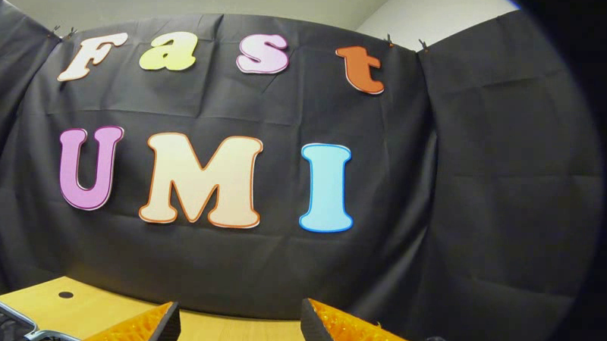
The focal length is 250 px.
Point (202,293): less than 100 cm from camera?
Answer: Yep.
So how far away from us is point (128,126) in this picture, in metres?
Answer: In camera coordinates, point (128,126) has a depth of 0.605 m.
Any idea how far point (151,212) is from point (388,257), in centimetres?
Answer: The real-world distance between point (151,212) and point (388,257) is approximately 79.5 cm.
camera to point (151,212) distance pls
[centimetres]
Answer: Point (151,212) is at a depth of 57.6 cm.
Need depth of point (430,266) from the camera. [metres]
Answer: The depth of point (430,266) is 0.778 m.
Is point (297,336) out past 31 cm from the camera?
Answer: Yep.
